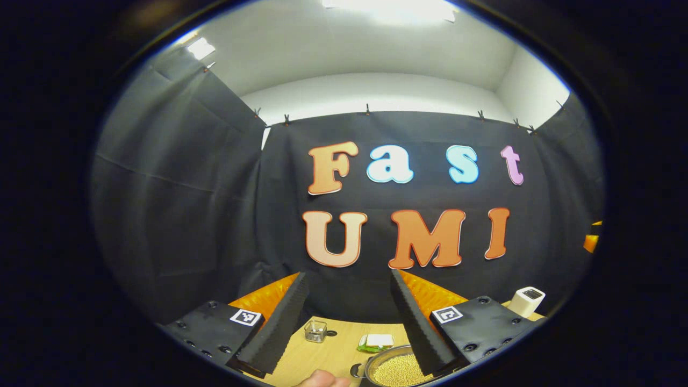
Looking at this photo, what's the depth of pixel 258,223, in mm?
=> Roughly 770 millimetres
